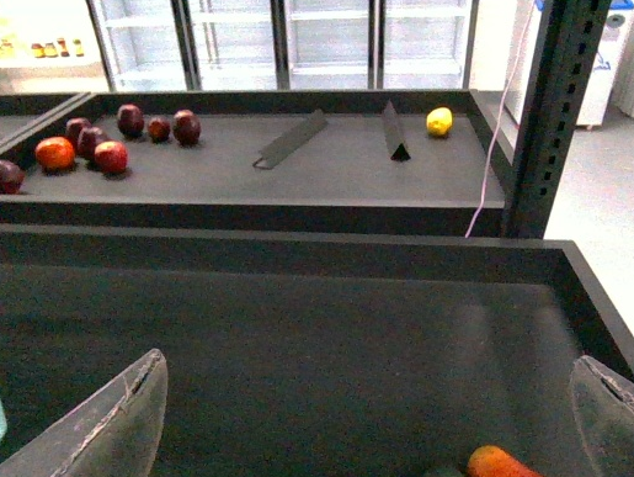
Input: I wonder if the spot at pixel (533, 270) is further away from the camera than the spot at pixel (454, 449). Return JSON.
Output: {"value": true}
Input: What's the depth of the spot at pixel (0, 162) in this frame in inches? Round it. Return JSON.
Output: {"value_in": 43}
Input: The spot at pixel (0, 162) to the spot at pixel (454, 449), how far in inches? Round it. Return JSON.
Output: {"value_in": 44}
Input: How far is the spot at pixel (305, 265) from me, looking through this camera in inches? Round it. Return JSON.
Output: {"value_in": 32}
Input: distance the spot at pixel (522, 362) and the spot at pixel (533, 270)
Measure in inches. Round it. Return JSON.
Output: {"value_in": 7}
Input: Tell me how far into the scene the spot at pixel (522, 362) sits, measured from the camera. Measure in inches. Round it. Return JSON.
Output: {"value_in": 25}
